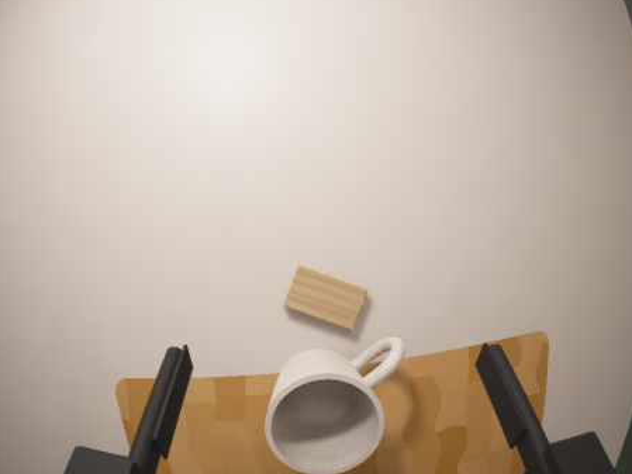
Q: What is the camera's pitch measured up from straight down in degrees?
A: 4 degrees
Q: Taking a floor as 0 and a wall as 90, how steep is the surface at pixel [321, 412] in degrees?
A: 0 degrees
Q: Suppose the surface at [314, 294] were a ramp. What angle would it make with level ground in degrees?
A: 0 degrees
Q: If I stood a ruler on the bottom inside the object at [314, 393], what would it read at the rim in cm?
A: 6.5 cm
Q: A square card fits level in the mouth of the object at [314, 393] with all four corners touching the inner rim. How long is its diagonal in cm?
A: 6.8 cm
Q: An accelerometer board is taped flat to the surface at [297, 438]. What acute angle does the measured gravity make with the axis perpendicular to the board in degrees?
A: 86 degrees
